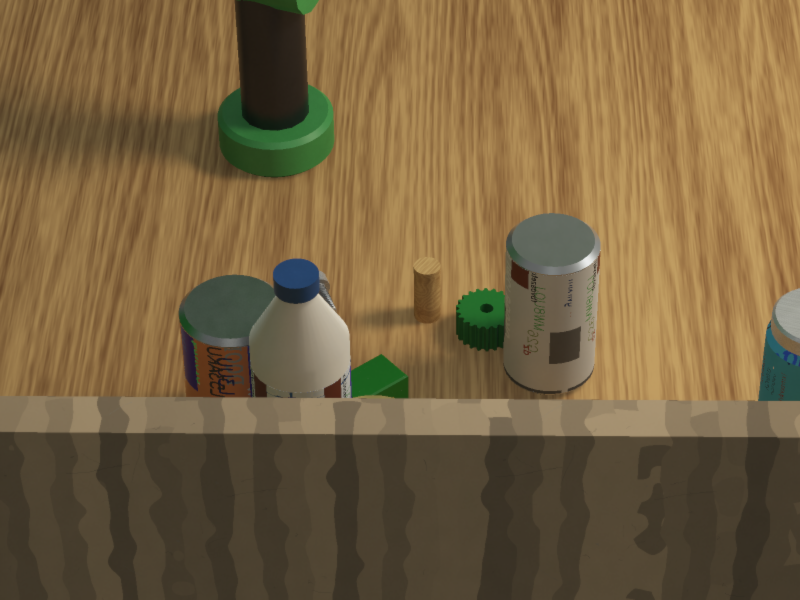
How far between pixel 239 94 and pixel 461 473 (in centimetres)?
108.6

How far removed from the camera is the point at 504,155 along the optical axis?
201.9 cm

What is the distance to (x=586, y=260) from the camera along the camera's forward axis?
173.6cm

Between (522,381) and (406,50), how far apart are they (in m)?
0.428

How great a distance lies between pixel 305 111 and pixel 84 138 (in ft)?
0.614

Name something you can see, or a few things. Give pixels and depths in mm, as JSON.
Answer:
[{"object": "cylinder", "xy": [427, 290], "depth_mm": 1847}, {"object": "can", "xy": [551, 303], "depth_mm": 1746}]

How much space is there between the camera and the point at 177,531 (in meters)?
1.001

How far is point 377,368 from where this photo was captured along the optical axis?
176.9cm

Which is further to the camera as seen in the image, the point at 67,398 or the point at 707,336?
the point at 707,336

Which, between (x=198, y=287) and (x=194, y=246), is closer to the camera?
(x=198, y=287)

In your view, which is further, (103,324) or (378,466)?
(103,324)

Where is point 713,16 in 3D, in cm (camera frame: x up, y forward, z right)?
(24.3, 215.9, 26.9)

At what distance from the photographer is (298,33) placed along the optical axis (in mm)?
1941

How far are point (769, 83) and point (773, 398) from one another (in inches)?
18.10

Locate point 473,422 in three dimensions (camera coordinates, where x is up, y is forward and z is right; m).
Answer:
(-0.047, 0.967, 0.028)

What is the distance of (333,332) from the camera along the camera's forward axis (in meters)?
1.650

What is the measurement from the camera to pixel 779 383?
1.689 meters

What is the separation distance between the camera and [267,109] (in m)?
1.976
